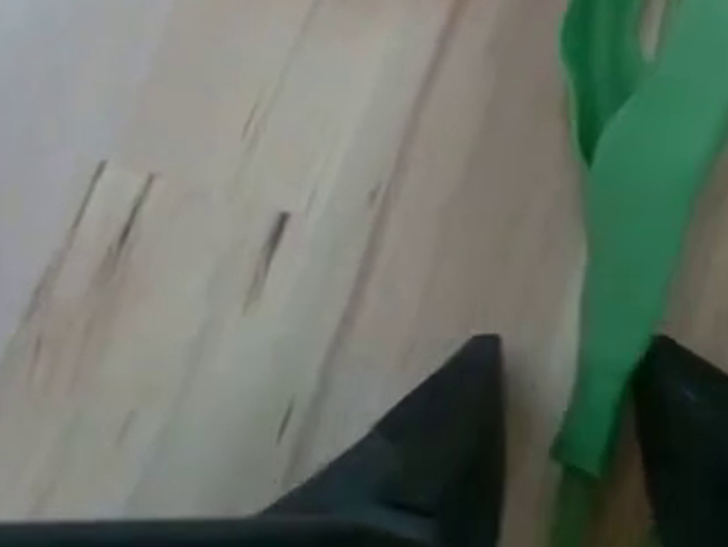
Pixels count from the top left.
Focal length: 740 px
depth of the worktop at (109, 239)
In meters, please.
0.138 meters
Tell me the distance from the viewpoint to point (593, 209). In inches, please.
4.1 inches
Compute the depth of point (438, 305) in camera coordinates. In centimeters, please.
11.9 centimeters
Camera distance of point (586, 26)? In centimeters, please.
12.3 centimeters
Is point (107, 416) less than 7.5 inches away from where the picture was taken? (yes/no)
Yes
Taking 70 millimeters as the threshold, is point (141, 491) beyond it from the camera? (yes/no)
Yes
